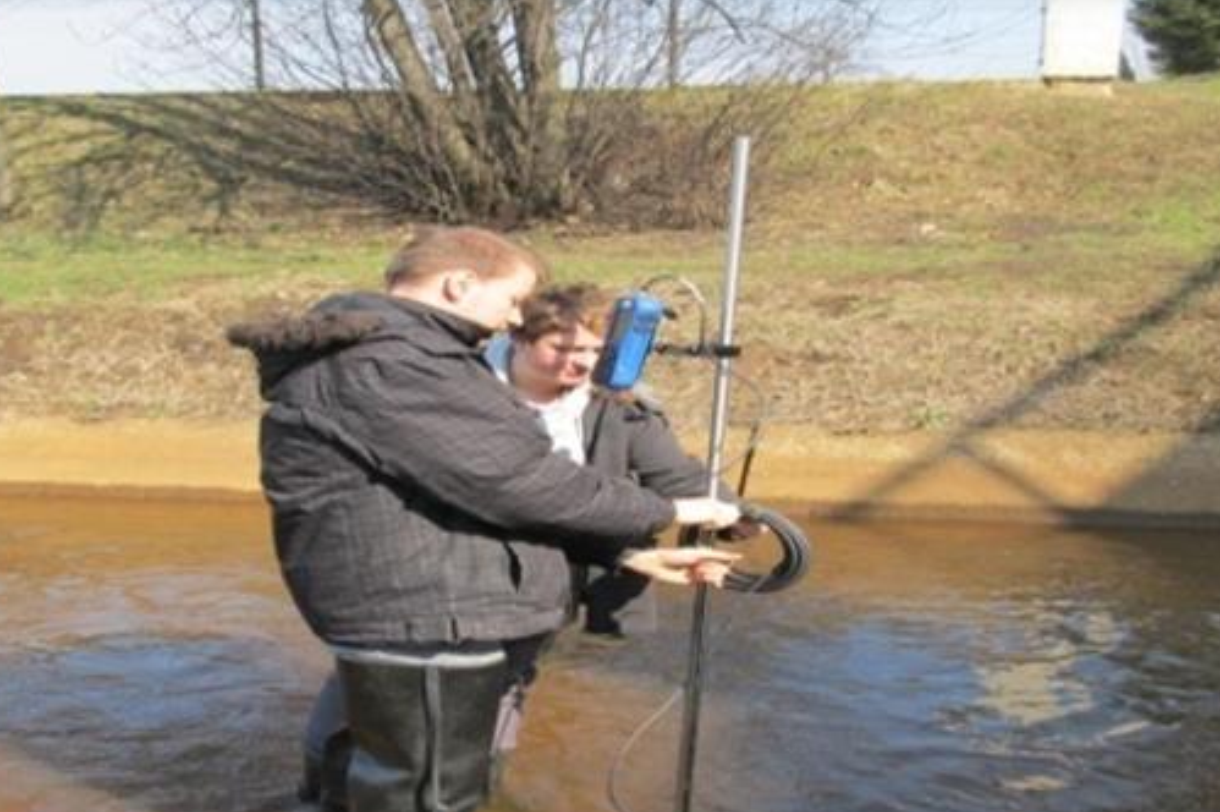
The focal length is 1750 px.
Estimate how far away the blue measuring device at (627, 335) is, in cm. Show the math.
Endpoints: (648, 292), (607, 389)
Real size ~ 25.4 cm
Apparent size = sqrt((648 - 607)**2 + (389 - 292)**2) = 105 px
Distance = focal length * real size / apparent size = 1750 * 25.4 / 105 = 423.3 cm
